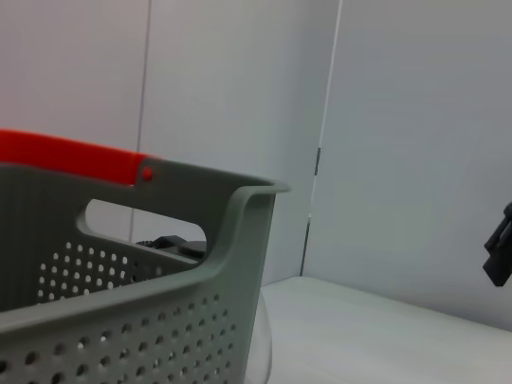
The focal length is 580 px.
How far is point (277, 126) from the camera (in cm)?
79.1
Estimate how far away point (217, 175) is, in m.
0.360
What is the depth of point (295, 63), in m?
0.802
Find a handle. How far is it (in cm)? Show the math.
Pixel: (28, 149)
Opposite edges: (68, 172), (73, 141)
Size in the image = √((73 − 68)² + (172 − 141)²) = 31 px
Real size ≈ 2.3 cm
Distance from the camera = focal length × real size ÷ size in the image = 580 × 2.3 ÷ 31 = 43.0 cm
